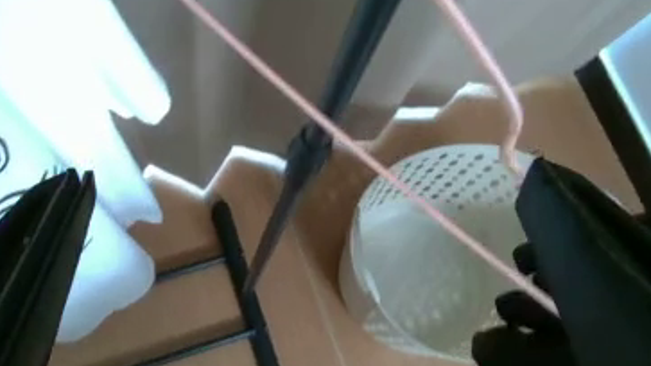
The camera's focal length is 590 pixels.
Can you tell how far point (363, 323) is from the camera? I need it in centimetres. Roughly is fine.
118 cm

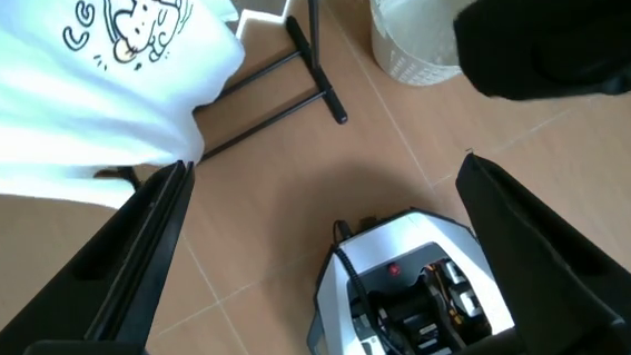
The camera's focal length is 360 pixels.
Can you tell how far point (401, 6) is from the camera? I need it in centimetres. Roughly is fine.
126 cm

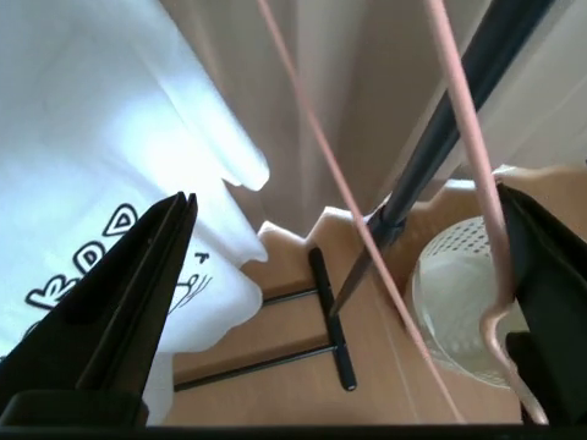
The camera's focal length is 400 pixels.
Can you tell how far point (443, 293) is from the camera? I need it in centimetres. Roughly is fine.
117 cm

